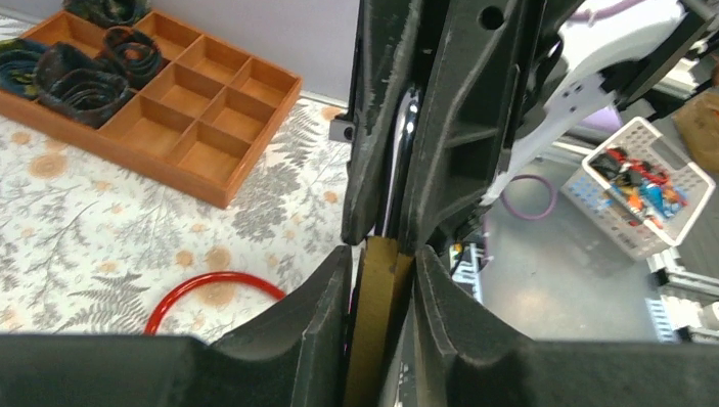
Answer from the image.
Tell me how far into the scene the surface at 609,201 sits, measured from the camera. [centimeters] 76.2 centimeters
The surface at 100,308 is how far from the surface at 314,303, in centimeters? 49.4 centimeters
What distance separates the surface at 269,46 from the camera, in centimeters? 77.6 centimeters
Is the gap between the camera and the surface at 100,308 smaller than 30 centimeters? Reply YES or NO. NO
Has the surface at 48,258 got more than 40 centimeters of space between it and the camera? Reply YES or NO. YES
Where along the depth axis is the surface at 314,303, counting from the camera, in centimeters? 9.4 centimeters
